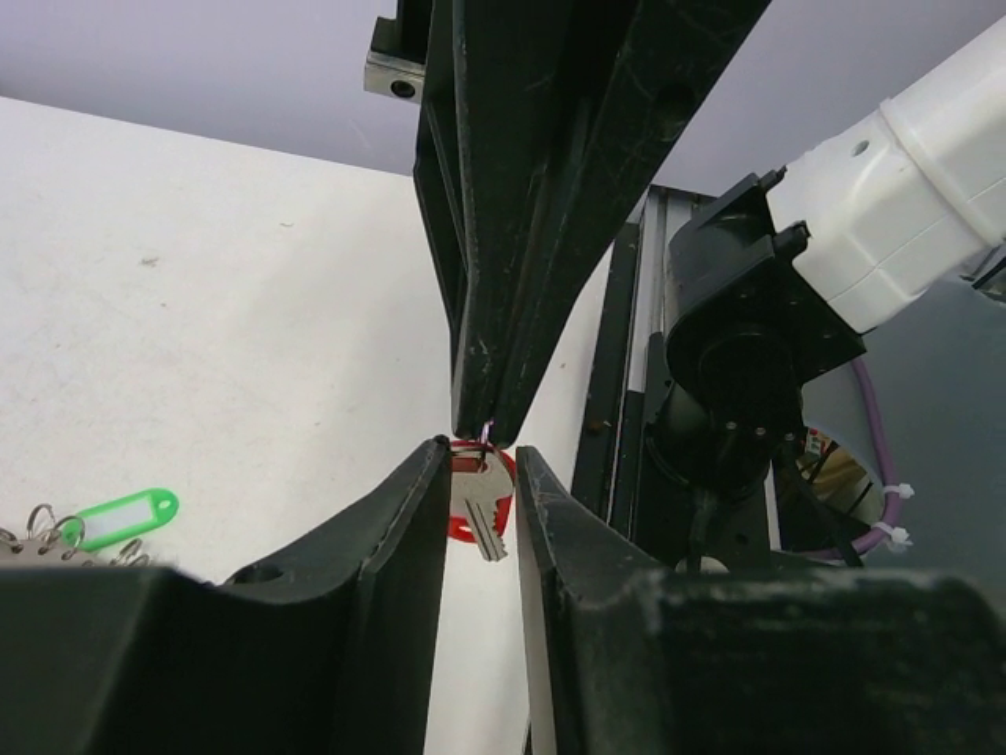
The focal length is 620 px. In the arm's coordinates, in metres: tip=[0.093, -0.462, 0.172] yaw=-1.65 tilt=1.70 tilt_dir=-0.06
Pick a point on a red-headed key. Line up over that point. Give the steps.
Red-headed key: at (480, 507)
Where the gripper would land: (478, 455)
Offset right in the image ≈ 0.002 m
Offset up in the image ≈ -0.007 m
Image right, in the arm's axes = (cos(yaw), sin(yaw)) = (cos(-1.65), sin(-1.65)) = (-0.079, -0.997)
Image up, in the arm's axes = (-sin(yaw), cos(yaw)) = (0.997, -0.079)
Move = offset right × image right + offset up × image up = 0.002 × (-0.079, -0.997) + (-0.007) × (0.997, -0.079) = (-0.007, -0.001) m
New position = tip + move = (0.093, -0.462) + (-0.007, -0.001) = (0.086, -0.463) m
Length of the move = √((-0.007)² + (-0.001)²) = 0.007 m
Lined up before the move (within 0.02 m)? 0.007 < 0.02, so yes
